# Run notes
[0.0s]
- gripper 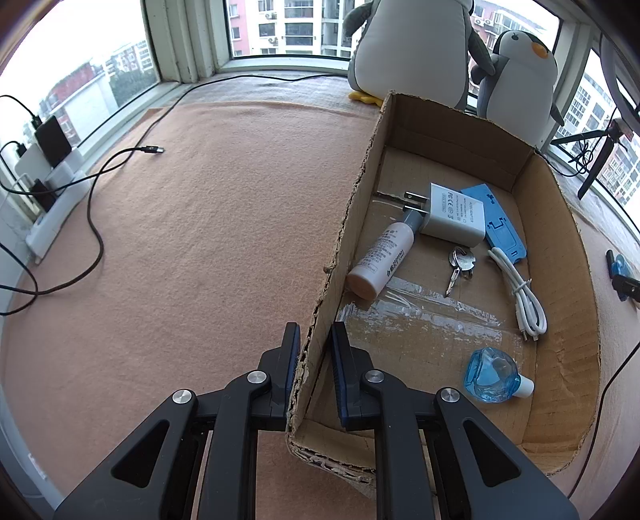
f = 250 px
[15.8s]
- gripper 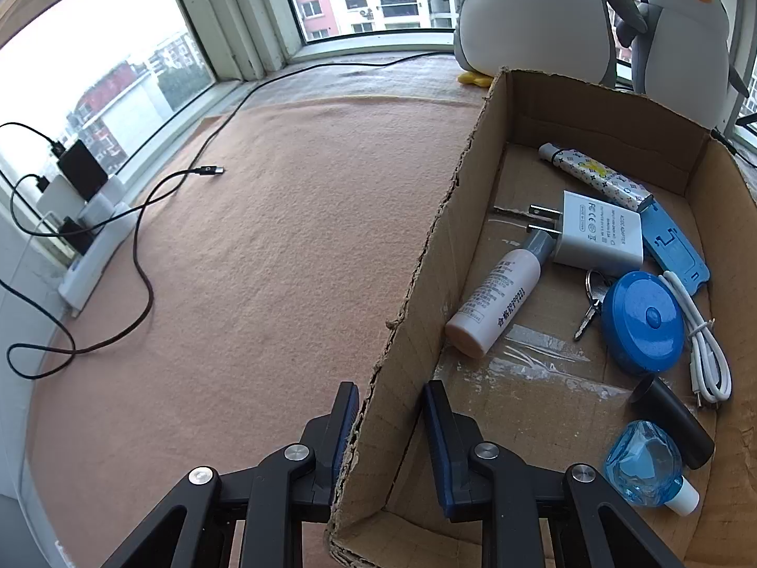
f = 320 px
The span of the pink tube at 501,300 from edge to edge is 20mm.
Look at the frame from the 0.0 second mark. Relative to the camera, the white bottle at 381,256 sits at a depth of 132mm.
